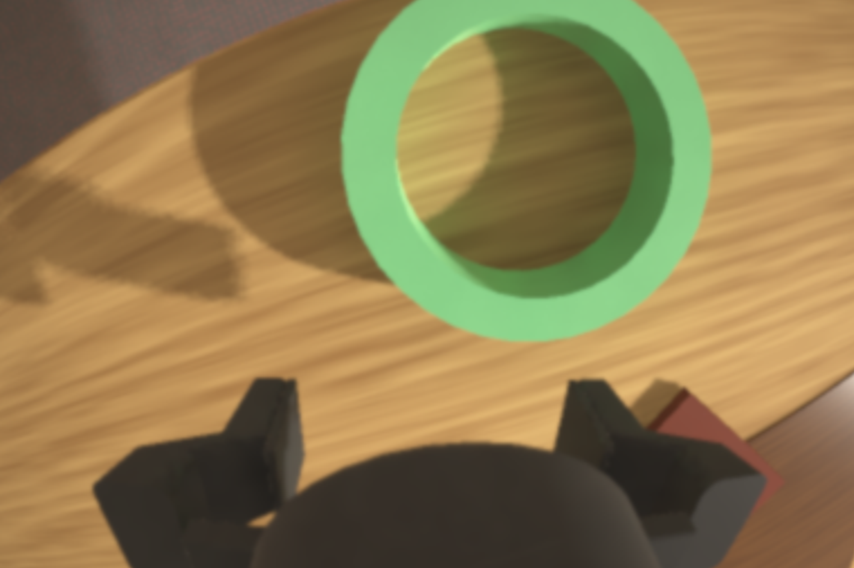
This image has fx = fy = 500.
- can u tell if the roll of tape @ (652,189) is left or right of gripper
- Right.
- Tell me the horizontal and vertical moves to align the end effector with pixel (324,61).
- Left by 3.0 cm; up by 8.5 cm.
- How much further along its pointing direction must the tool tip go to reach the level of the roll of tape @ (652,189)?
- ~3.6 cm.
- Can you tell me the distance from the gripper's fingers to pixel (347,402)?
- ~6.4 cm.
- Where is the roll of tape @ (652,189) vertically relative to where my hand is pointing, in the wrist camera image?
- Up by 5.4 cm.
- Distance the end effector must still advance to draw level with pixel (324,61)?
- ~5.1 cm.
